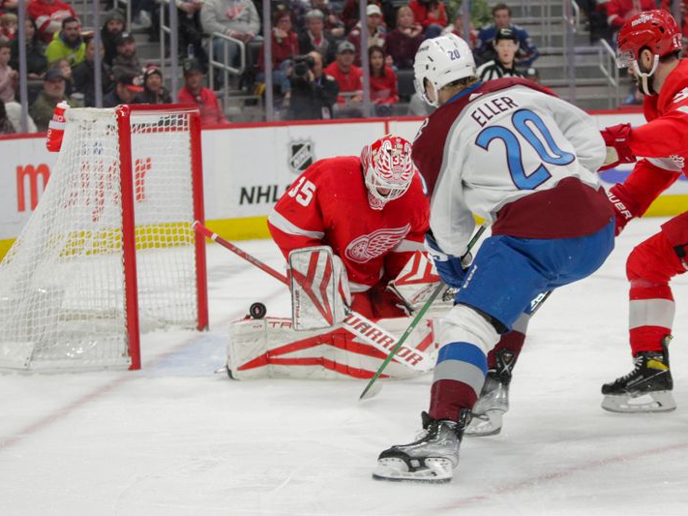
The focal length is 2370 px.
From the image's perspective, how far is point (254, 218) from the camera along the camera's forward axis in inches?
591

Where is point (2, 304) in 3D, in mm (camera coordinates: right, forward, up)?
(-1171, 8137, -159)

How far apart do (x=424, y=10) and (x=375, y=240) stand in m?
8.41

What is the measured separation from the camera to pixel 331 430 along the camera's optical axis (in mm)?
6398

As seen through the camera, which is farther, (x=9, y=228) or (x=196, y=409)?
(x=9, y=228)

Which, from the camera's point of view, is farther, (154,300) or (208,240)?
(208,240)

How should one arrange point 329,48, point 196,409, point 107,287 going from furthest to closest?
point 329,48, point 107,287, point 196,409

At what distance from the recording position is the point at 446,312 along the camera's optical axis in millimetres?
8032

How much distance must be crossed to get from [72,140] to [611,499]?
3682 millimetres

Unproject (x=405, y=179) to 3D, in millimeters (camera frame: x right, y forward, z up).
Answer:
(195, 7465, 246)

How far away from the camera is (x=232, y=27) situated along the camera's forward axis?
1515cm

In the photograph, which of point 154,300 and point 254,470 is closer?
point 254,470

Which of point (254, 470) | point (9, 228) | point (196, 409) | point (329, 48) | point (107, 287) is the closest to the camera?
point (254, 470)

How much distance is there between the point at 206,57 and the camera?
15.0 meters

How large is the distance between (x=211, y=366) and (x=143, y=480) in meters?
2.68

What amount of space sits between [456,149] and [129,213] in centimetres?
272

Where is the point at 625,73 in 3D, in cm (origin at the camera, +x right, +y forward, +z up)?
(202, 1705, 133)

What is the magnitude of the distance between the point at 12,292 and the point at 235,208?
22.2 ft

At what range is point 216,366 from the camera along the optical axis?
816cm

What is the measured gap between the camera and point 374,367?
7.57 m

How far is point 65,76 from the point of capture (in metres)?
14.0

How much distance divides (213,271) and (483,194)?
7.11m

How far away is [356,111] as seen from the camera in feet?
51.2
